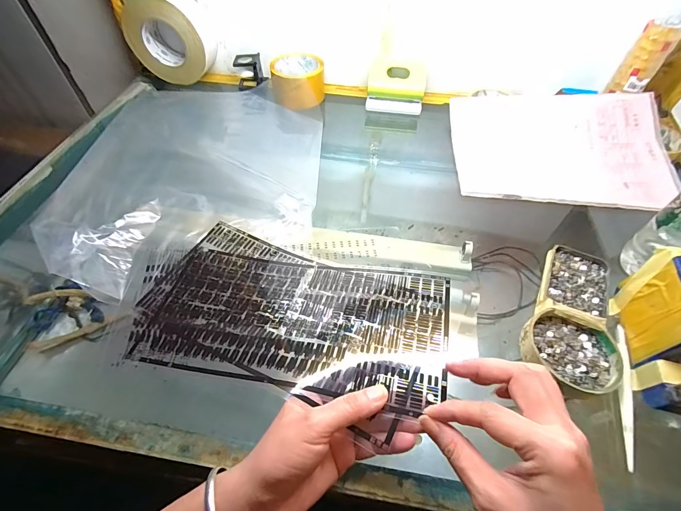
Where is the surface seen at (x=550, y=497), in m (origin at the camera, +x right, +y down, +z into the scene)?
(0.115, 0.132, 0.183)

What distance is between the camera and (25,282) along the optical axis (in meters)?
0.569

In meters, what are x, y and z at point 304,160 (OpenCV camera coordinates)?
(-0.055, -0.146, 0.515)

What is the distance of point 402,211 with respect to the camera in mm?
837

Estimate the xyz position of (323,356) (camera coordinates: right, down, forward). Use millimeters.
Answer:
(-14, 87, 285)

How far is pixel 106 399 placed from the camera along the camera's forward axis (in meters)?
0.497

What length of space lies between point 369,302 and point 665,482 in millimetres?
498

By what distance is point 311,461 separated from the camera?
22.5 centimetres

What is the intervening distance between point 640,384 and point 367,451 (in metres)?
0.266

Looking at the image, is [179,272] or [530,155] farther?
[530,155]

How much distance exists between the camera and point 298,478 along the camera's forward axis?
8.80 inches

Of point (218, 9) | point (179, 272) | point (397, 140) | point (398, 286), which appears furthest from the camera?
point (397, 140)

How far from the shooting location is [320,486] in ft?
0.812

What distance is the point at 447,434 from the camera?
227mm

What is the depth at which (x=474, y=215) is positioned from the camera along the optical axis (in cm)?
82.9

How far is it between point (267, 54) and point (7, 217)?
523mm

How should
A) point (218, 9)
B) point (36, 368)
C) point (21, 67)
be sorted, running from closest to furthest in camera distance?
point (36, 368)
point (218, 9)
point (21, 67)

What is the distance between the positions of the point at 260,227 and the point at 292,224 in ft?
0.133

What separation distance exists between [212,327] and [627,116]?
690 millimetres

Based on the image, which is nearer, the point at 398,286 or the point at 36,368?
the point at 398,286

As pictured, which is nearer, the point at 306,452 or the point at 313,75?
the point at 306,452

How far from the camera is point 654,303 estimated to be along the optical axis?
0.313 meters

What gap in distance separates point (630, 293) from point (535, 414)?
231 mm
